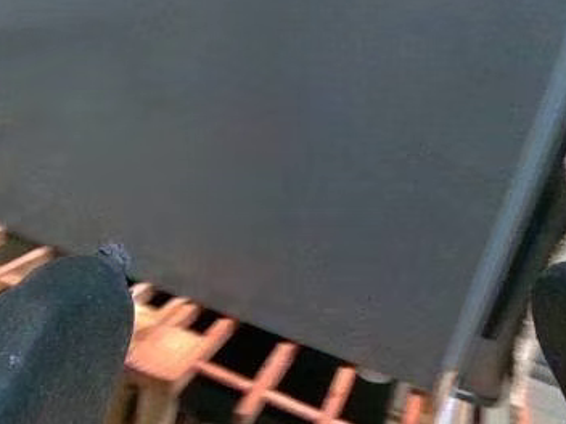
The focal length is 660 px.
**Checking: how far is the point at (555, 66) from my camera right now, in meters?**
Around 0.335 meters

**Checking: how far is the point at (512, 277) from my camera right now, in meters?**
Around 0.385 meters

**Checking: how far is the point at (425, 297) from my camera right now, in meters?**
Around 0.408 meters

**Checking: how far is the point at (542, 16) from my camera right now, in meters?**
Around 0.329 meters

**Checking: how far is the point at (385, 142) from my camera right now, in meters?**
Around 0.379 meters

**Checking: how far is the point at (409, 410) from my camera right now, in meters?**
Around 0.411 meters

